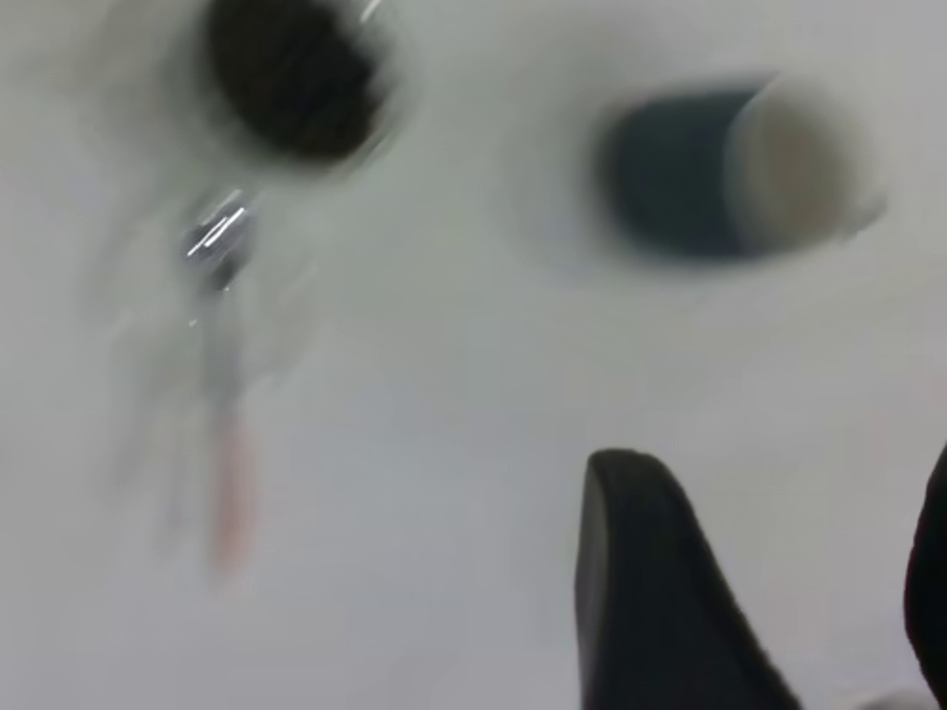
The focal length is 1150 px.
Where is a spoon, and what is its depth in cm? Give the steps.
Position in the image: (220, 240)
Opposite edges: (217, 566), (219, 199)
Apparent size = sqrt((219 - 217)^2 + (566 - 199)^2) = 367 px
Actual size ≈ 14.9 cm
Depth = focal length * actual size / apparent size = 1150 * 14.9 / 367 = 46.7 cm
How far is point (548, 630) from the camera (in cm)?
53.0
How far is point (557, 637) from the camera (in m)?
0.532
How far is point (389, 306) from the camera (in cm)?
50.6
